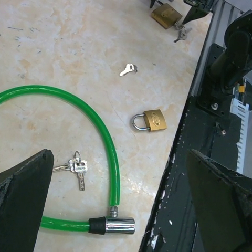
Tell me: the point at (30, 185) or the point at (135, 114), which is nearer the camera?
The point at (30, 185).
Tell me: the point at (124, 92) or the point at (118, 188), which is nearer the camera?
The point at (118, 188).
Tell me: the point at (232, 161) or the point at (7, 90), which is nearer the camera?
The point at (7, 90).
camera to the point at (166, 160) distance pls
14.4 in.
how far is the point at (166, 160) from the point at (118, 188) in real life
3.8 in.
